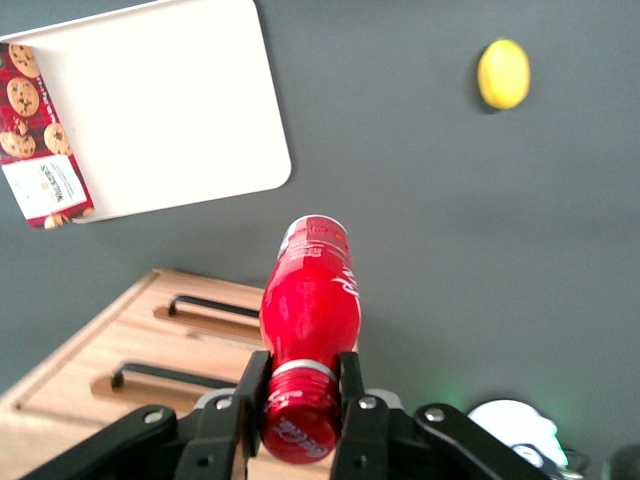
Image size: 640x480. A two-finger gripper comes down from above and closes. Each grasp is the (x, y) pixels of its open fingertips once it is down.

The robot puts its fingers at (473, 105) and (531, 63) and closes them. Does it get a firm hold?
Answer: Yes

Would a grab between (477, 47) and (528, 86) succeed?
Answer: Yes

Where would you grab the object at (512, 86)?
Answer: [[491, 40], [499, 111]]

